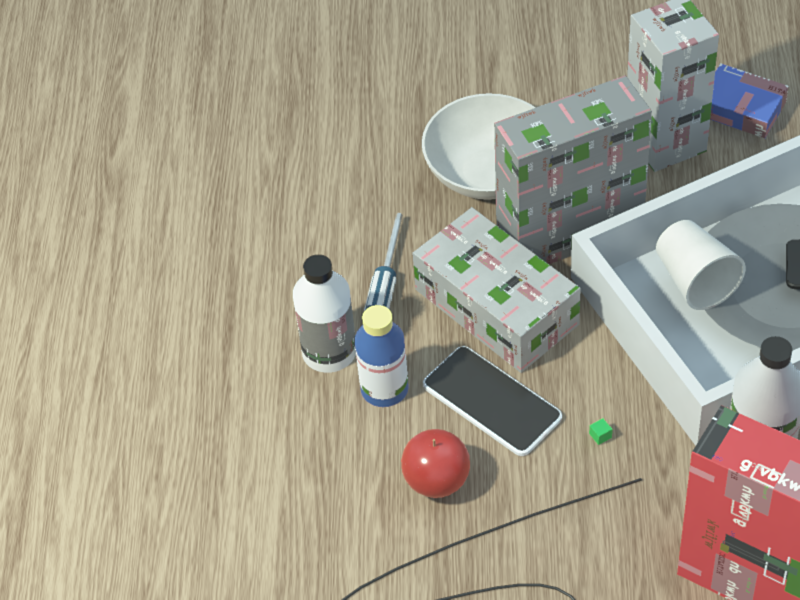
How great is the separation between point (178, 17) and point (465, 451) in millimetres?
791

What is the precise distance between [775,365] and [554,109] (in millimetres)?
394

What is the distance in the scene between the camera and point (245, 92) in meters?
2.350

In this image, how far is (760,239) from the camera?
2.150 metres

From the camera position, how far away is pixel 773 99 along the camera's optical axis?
2256mm

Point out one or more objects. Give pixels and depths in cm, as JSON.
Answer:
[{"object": "box", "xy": [496, 289], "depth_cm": 205.4}, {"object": "screwdriver", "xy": [384, 274], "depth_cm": 212.8}]

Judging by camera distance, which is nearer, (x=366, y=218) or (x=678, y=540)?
(x=678, y=540)

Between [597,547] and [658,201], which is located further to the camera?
[658,201]

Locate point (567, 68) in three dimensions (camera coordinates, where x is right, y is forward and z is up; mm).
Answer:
(205, 2345, 284)

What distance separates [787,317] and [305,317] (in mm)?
527

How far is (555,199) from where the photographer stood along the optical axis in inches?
81.59

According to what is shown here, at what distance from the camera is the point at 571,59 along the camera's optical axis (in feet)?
7.725

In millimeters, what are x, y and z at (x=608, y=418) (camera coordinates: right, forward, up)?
(221, 2024, -125)

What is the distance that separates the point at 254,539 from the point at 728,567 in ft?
1.572

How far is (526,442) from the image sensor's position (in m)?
2.001

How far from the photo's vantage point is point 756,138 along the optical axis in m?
2.258

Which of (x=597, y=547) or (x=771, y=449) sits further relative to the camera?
(x=597, y=547)

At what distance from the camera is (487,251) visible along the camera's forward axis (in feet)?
6.849
